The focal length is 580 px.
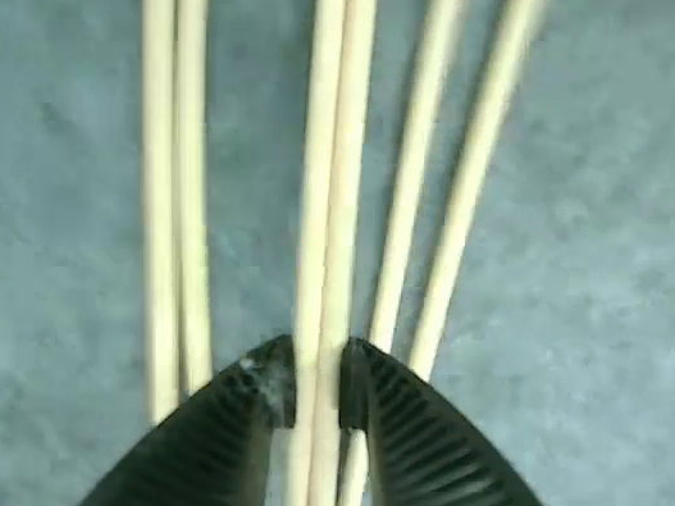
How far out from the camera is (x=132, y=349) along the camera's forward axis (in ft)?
0.459

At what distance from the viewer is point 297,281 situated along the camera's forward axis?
0.126 m

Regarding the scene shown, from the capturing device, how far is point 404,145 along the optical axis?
13.0cm

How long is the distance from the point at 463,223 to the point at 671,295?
58 mm

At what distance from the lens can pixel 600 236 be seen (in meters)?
0.137

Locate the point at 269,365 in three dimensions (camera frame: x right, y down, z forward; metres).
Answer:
(-0.013, 0.022, 0.114)

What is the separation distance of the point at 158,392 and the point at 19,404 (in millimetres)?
34

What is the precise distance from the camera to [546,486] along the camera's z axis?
15.7cm

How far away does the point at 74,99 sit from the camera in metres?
0.122

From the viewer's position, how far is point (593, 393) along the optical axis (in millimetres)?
150

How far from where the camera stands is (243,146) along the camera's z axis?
0.127 meters

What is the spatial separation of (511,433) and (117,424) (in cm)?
10.0

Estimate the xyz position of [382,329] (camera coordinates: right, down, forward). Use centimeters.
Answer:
(1.1, 1.9, 14.0)

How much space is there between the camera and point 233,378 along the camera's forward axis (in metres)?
0.110

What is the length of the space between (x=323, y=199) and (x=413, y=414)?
0.046 meters

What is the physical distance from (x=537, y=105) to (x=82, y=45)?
98 mm

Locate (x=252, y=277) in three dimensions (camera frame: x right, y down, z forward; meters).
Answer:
(-0.020, 0.006, 0.135)

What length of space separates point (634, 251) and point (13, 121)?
144 mm
